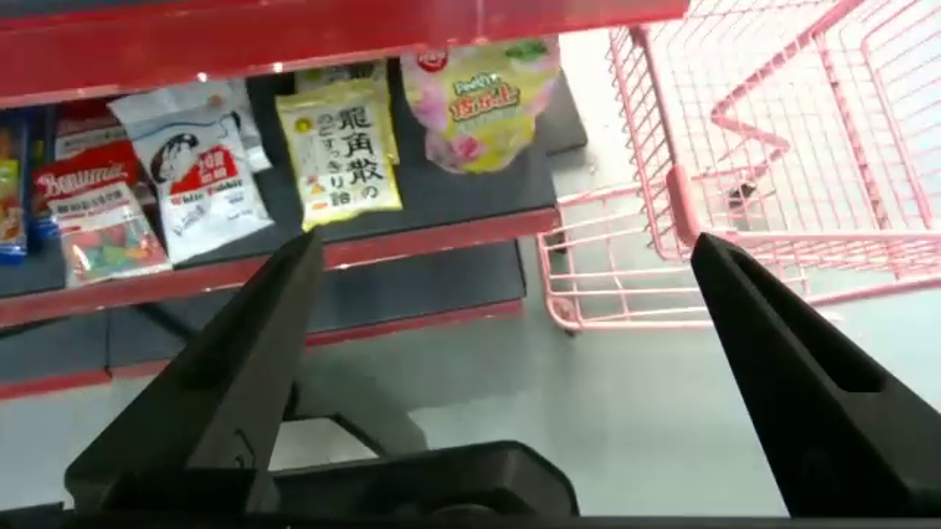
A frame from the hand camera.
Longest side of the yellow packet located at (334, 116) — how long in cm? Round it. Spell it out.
eighteen centimetres
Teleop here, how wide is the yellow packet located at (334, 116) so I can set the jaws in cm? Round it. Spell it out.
twelve centimetres
